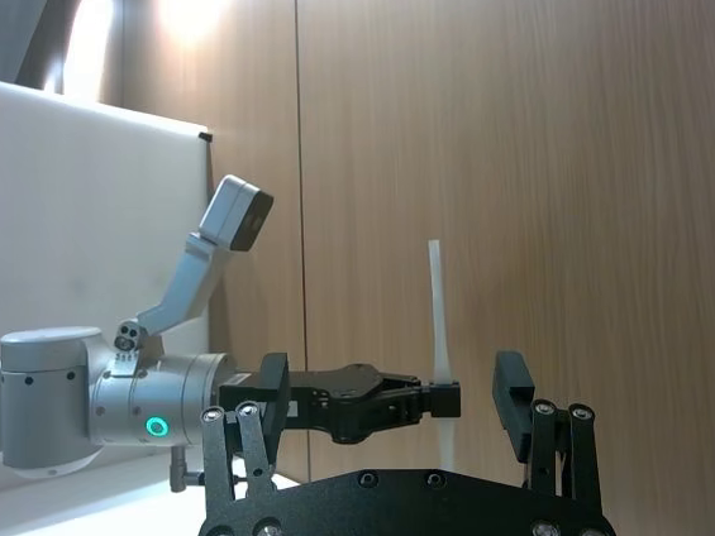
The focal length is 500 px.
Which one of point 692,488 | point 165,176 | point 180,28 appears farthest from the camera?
point 180,28

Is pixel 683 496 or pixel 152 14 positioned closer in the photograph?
pixel 683 496

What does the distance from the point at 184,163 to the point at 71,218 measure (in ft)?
0.869

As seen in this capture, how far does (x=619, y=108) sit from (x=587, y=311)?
0.190 m

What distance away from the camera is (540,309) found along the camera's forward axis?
504 millimetres

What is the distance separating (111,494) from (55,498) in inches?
3.72

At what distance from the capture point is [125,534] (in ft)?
2.299

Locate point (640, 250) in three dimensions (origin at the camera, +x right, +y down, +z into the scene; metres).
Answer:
(0.249, -0.015, 0.432)

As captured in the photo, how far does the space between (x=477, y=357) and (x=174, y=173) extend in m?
0.805

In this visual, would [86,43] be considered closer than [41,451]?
No

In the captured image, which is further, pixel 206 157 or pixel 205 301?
pixel 206 157

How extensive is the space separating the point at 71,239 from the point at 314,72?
552 mm

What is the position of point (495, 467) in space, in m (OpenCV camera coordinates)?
(0.150, 0.217, 0.544)

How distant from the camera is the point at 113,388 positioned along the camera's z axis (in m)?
0.304

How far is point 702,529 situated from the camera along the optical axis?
399mm

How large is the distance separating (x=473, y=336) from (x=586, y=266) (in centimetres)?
15.2

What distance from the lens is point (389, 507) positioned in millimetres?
109

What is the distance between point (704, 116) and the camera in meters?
0.395

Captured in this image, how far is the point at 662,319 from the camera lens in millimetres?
419

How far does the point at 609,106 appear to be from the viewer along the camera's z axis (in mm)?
452

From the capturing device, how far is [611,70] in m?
0.450

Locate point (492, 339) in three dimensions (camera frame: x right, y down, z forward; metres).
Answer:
(0.149, 0.078, 0.547)

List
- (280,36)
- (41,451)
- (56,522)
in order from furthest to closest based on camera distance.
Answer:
1. (280,36)
2. (56,522)
3. (41,451)
